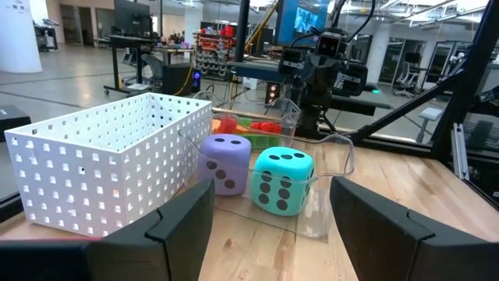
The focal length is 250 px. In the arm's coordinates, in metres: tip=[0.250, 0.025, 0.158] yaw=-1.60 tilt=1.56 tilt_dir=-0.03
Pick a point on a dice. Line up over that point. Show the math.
Dice: at (283, 165)
Going straight down, the gripper lands: below the picture
Gap right in the picture ≈ 0.043 m
Gap up in the picture ≈ 0.232 m
Picture right, in the arm's axes = (cos(yaw), sin(yaw)) = (cos(-1.60), sin(-1.60)) = (-0.029, -1.000)
Picture up, in the arm's axes = (-sin(yaw), cos(yaw)) = (1.000, -0.029)
Move = gap right · picture right + gap up · picture up = 0.043 · (-0.029, -1.000) + 0.232 · (1.000, -0.029) = (0.231, -0.050) m
New position = tip + move = (0.250, 0.025) + (0.231, -0.050) = (0.481, -0.025) m
Length of the move = √(0.231² + (-0.050)²) = 0.236 m
Lined up to begin with (within 0.02 m)? 0.236 ≥ 0.02, so no
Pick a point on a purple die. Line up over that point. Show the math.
Purple die: at (226, 148)
Going straight down, the gripper lands: below the picture
Gap right in the picture ≈ -0.042 m
Gap up in the picture ≈ 0.268 m
Picture right, in the arm's axes = (cos(yaw), sin(yaw)) = (cos(-1.60), sin(-1.60)) = (-0.029, -1.000)
Picture up, in the arm's axes = (-sin(yaw), cos(yaw)) = (1.000, -0.029)
Move = gap right · picture right + gap up · picture up = -0.042 · (-0.029, -1.000) + 0.268 · (1.000, -0.029) = (0.269, 0.034) m
New position = tip + move = (0.250, 0.025) + (0.269, 0.034) = (0.519, 0.059) m
Length of the move = √(0.269² + 0.034²) = 0.271 m
Lined up to begin with (within 0.02 m)? 0.271 ≥ 0.02, so no
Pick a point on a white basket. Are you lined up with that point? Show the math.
White basket: at (97, 163)
Going straight down, the gripper lands: below the picture
Gap right in the picture ≈ -0.166 m
Gap up in the picture ≈ 0.140 m
Picture right, in the arm's axes = (cos(yaw), sin(yaw)) = (cos(-1.60), sin(-1.60)) = (-0.029, -1.000)
Picture up, in the arm's axes = (-sin(yaw), cos(yaw)) = (1.000, -0.029)
Move = gap right · picture right + gap up · picture up = -0.166 · (-0.029, -1.000) + 0.140 · (1.000, -0.029) = (0.145, 0.162) m
New position = tip + move = (0.250, 0.025) + (0.145, 0.162) = (0.395, 0.187) m
Length of the move = √(0.145² + 0.162²) = 0.217 m
Lined up (within 0.02 m)? 0.217 ≥ 0.02, so no
